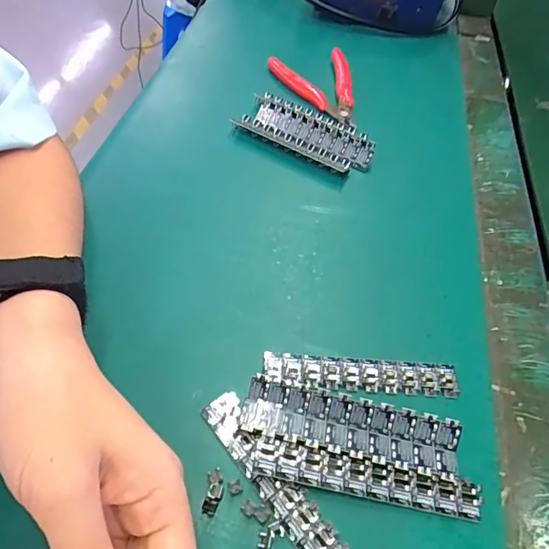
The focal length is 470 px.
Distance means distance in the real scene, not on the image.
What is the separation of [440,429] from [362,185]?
199mm

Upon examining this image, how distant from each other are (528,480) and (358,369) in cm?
9.8

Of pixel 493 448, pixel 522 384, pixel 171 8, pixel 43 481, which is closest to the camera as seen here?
pixel 43 481

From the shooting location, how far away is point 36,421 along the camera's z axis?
163 mm

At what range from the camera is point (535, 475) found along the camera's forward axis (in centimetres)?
24.8

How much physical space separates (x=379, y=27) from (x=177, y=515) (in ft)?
1.806

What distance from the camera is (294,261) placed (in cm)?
31.7

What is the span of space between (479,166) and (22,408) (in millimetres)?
387

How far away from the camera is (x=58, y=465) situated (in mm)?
159

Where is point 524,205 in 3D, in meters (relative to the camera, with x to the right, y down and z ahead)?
(0.198, -0.055, 0.378)

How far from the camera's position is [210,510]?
0.716 ft

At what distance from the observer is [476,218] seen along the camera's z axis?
0.364 metres

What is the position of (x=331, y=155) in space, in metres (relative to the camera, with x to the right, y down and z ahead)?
(0.046, -0.098, 0.383)

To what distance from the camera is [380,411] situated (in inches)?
9.74

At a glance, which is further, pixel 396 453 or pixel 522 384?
pixel 522 384

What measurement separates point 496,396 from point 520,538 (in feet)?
0.234

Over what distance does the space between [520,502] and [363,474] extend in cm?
7.9

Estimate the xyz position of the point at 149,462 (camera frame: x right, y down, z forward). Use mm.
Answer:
(-47, 71, 177)

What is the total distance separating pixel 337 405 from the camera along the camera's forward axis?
0.249 m

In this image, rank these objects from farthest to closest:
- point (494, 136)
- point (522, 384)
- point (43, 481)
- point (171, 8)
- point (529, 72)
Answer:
point (171, 8) > point (529, 72) > point (494, 136) > point (522, 384) > point (43, 481)

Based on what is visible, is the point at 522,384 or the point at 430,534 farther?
the point at 522,384

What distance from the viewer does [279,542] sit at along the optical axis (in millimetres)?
214

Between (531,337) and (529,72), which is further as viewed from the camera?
(529,72)
